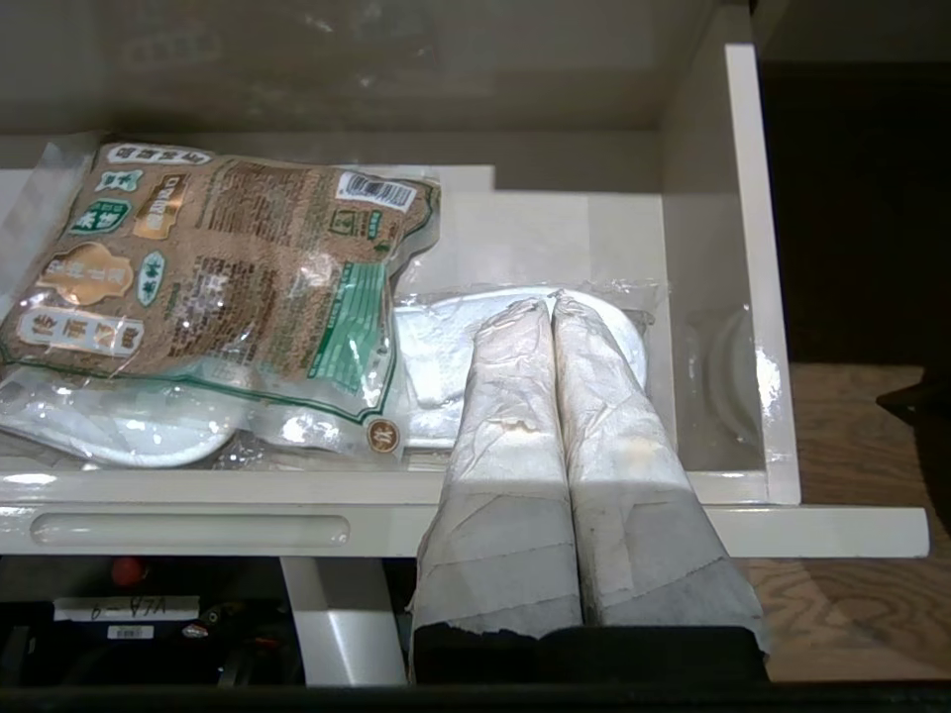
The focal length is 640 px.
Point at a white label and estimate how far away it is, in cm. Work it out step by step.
Location: (387, 194)
Edges: (338, 184), (413, 199)
Apparent size = √((413 − 338)² + (199 − 184)²) = 76 px
Actual size ≈ 5.3 cm
Distance from the camera = focal length × actual size / apparent size = 640 × 5.3 / 76 = 44.6 cm
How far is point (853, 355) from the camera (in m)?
0.869
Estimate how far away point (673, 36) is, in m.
0.383
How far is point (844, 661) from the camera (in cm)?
79.4
